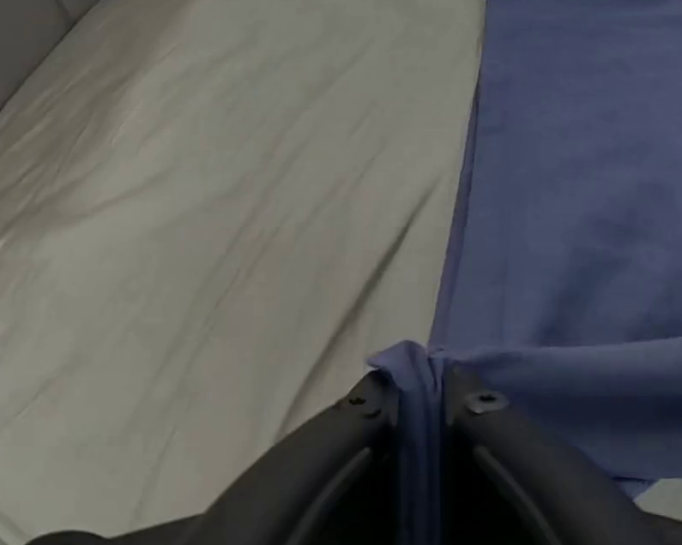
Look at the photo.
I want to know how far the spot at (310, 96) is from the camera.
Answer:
The camera is 32.3 cm from the spot at (310, 96).
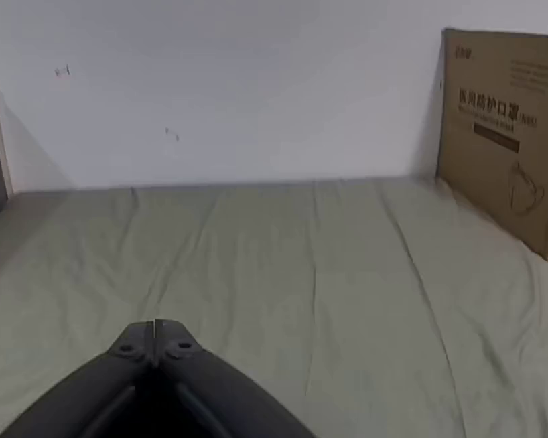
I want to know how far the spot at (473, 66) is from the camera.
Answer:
The camera is 104.6 cm from the spot at (473, 66).
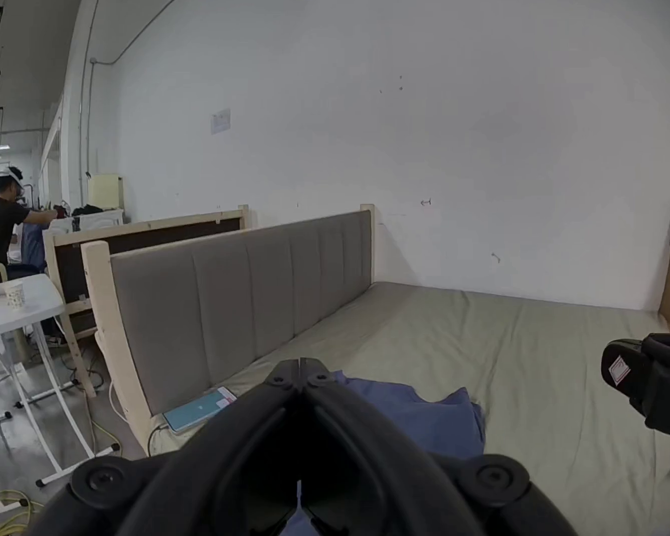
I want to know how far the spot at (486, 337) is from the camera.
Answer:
The camera is 82.0 cm from the spot at (486, 337).
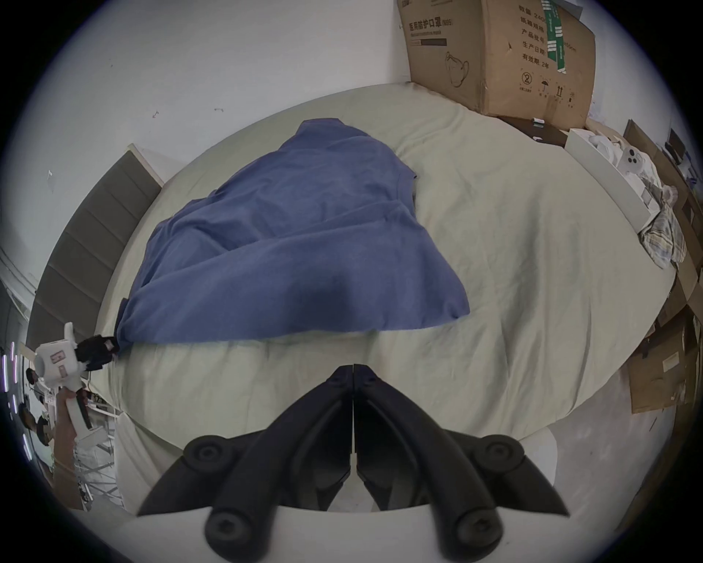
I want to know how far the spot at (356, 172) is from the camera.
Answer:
The camera is 27.4 cm from the spot at (356, 172).
